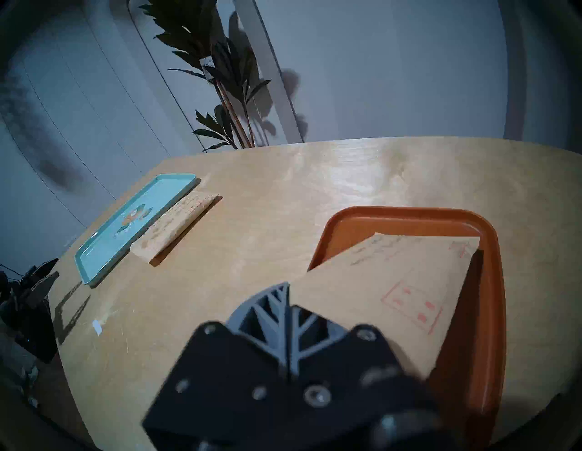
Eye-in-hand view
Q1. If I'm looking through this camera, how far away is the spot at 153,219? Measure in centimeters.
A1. 45.2 centimeters

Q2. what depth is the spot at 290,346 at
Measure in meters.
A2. 0.074 meters

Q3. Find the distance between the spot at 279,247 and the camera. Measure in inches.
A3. 11.1 inches

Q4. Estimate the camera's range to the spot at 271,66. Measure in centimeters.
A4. 135.1 centimeters

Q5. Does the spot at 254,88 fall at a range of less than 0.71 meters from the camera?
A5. No

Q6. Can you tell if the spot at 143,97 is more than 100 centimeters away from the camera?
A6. Yes

